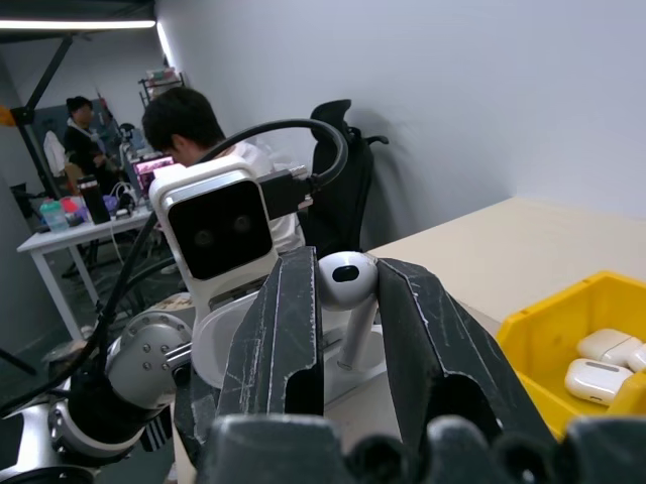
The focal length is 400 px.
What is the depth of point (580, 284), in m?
0.374
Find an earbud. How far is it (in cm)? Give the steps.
Position in the image: (348, 272)
Edges: (347, 252), (350, 308)
Size in the image = √((350 - 347)² + (308 - 252)²) = 56 px
True size ≈ 1.4 cm
Distance from the camera = focal length × true size / size in the image = 400 × 1.4 / 56 = 10.0 cm
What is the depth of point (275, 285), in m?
0.076
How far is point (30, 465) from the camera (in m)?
0.251
